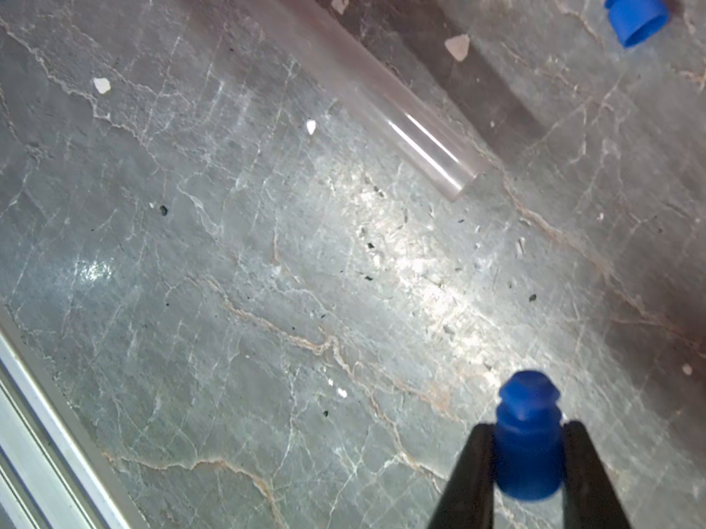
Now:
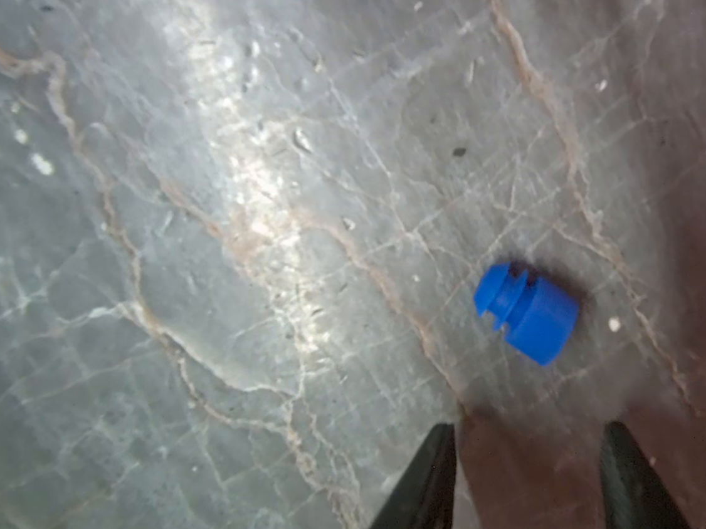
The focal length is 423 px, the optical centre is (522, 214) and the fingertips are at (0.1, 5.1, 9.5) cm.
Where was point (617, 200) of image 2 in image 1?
[646, 282]
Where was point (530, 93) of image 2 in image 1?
[559, 243]
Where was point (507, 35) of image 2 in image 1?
[531, 217]
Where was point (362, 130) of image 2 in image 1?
[475, 309]
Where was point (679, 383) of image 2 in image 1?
out of view
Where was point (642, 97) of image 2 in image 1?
[631, 209]
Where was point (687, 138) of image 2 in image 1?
[677, 220]
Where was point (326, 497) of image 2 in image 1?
out of view
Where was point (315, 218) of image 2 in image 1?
[470, 370]
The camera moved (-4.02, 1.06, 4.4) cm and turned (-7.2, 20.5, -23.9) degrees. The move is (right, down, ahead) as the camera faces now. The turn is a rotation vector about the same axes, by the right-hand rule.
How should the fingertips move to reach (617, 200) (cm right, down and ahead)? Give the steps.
In image 1: (646, 282)
Lens distortion: small
Corrected for the turn = (646, 282) rotated by (7.2, -20.5, 23.9) degrees = (469, 240)
Parallax in x = 469 - 617 = -148 px
Pixels from centre = 469 - 522 = -53 px
Depth = (focal length × move right - pixels from centre × move ahead) / parallax = (423 × (-4.02) - (-53) × 4.4) / (-148) = (-1700.46 - (-233.2)) / (-148) = -1467.26 / (-148) = 9.9 cm
Right of the camera = (x - centre x) × depth / focal length = (617 - 522) × 9.9 / 423 = 2.2 cm
Down from the camera = (y - centre y) × depth / focal length = (200 - 214) × 9.9 / 423 = -0.3 cm
From the fingertips = (right, down, depth) - fingertips = (2.2, -0.3, 9.9) - (0.1, 5.1, 9.5) = (2.1, -5.4, 0.4) cm
Between the fingers? no
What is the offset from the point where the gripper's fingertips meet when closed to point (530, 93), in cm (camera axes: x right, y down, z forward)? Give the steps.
In image 1: (559, 243)
Lens distortion: small
Corrected for the turn = (559, 243) rotated by (7.2, -20.5, 23.9) degrees = (405, 172)
Parallax in x = 405 - 530 = -125 px
Pixels from centre = 405 - 522 = -117 px
Depth = (focal length × move right - pixels from centre × move ahead) / parallax = (423 × (-4.02) - (-117) × 4.4) / (-125) = (-1700.46 - (-514.8)) / (-125) = -1185.66 / (-125) = 9.5 cm
Right of the camera ≈ 0.2 cm
Down from the camera ≈ -2.5 cm
From the fingertips = (right, down, depth) - fingertips = (0.2, -2.5, 9.5) - (0.1, 5.1, 9.5) = (0.1, -7.6, 0.0) cm
Between the fingers? no
